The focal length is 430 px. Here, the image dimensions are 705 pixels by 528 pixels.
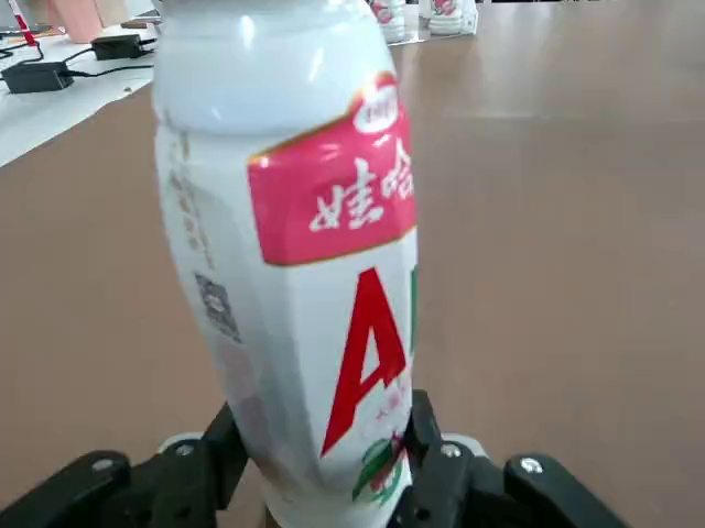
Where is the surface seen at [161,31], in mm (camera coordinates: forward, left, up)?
(67, 30, 38)

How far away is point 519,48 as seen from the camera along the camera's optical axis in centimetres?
70.1

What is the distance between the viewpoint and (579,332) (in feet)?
0.770

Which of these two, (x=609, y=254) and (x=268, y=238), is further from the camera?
(x=609, y=254)

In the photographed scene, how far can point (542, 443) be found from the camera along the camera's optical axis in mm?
188

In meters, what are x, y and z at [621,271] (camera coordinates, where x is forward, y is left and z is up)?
(0.272, -0.171, -0.001)

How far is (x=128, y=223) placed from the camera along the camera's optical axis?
34.7cm

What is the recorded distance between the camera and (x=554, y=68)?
0.606 meters

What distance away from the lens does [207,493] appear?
8.4cm

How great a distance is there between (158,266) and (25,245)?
0.403 ft

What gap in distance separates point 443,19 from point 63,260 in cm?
76.1

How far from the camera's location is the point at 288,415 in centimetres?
9.5

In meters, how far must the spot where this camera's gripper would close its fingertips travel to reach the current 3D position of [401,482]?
0.035

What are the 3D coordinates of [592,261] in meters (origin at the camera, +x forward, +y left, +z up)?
(0.280, -0.157, 0.006)

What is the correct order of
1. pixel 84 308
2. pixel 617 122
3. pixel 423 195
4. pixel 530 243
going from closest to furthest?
pixel 84 308, pixel 530 243, pixel 423 195, pixel 617 122

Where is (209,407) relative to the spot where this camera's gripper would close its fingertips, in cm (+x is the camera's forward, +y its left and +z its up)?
(5.5, 6.3, -1.8)

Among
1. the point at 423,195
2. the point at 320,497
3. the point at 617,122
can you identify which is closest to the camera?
the point at 320,497

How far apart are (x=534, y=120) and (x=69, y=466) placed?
499 millimetres

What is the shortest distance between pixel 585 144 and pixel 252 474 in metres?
0.413

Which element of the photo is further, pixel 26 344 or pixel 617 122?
pixel 617 122

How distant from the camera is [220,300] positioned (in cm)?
8.2

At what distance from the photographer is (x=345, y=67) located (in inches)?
2.58

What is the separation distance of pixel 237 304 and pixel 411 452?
0.231 ft

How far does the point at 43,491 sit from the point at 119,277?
0.228 metres

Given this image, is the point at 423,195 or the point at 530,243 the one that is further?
the point at 423,195

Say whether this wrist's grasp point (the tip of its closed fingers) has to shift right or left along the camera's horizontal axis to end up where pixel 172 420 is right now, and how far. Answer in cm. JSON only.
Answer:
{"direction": "left", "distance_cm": 8.0}

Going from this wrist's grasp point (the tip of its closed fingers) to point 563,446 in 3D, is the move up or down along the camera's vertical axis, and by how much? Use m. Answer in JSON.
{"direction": "down", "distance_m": 0.027}
